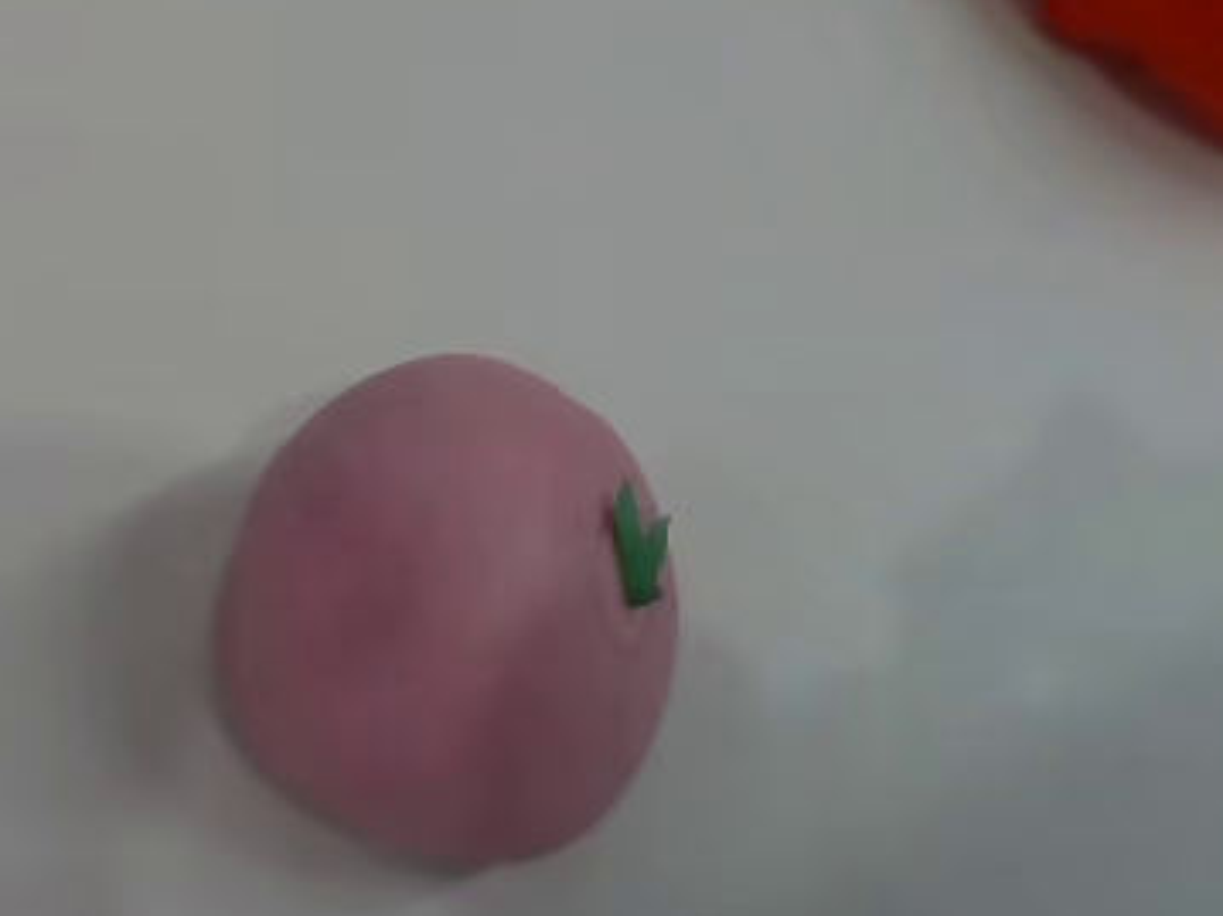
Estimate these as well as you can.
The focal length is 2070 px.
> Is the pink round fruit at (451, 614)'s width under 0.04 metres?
no
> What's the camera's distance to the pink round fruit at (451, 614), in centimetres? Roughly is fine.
24 centimetres
